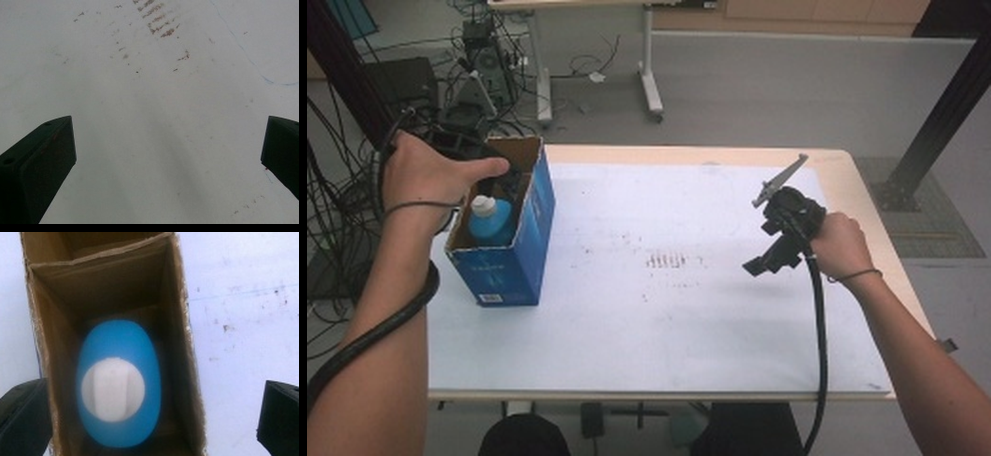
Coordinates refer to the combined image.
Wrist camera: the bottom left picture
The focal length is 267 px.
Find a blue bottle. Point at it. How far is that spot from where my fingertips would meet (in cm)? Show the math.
Where the fingertips would meet: at (150, 393), depth ≈ 11.4 cm
Blue bottle: at (118, 390), depth ≈ 12.7 cm
Ahead = object depth − fingertip depth = 12.7 − 11.4 = 1.3 cm
Right of the fingertips ≈ -1.4 cm
Down from the fingertips ≈ 0.0 cm
Total distance = √(ahead² + right² + down²) = √(1.3² + (-1.4)² + 0.0²) = 1.9 cm
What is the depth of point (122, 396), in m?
0.127
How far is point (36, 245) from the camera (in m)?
0.191
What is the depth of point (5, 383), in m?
0.347
